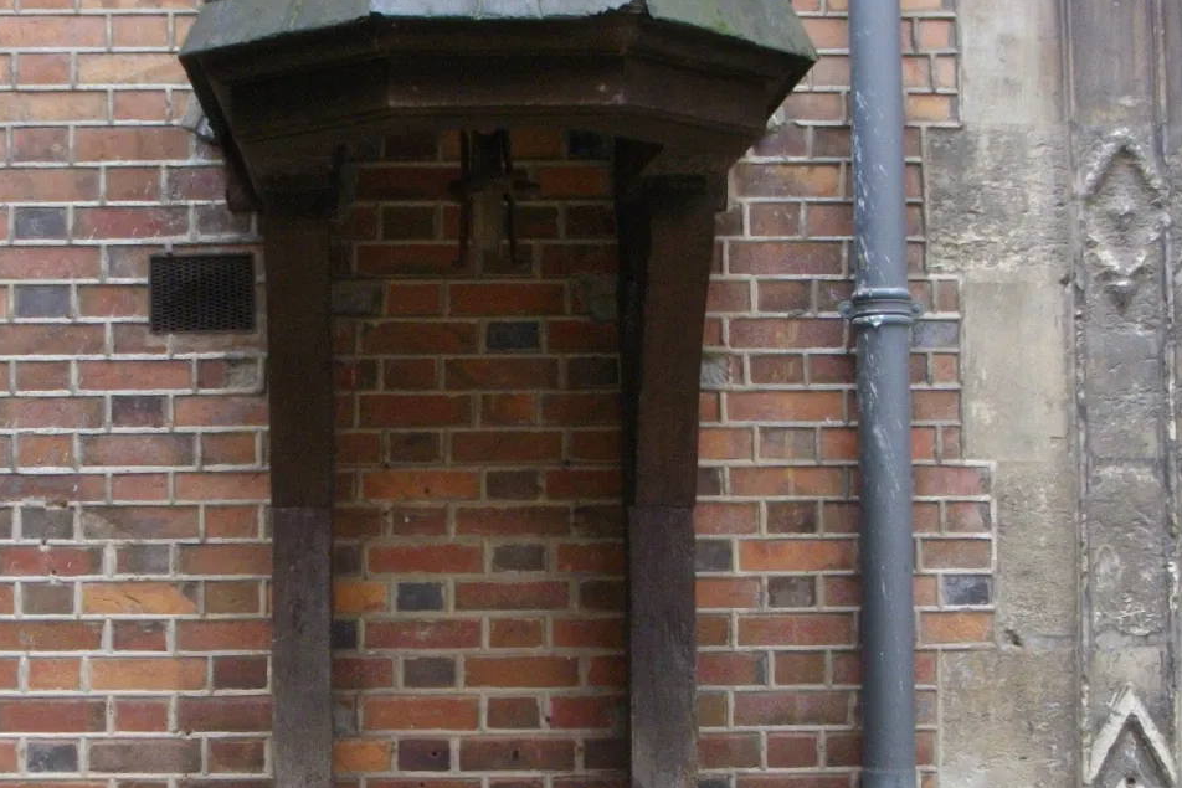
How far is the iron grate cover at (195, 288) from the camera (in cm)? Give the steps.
Edge pixels: (149, 292), (255, 292)
Physical size ≈ 21.2 cm
Size in the image = 255 - 149 = 106 px
Focal length ≈ 2720 px
Distance = focal length × physical size / size in the image = 2720 × 21.2 / 106 = 544.0 cm
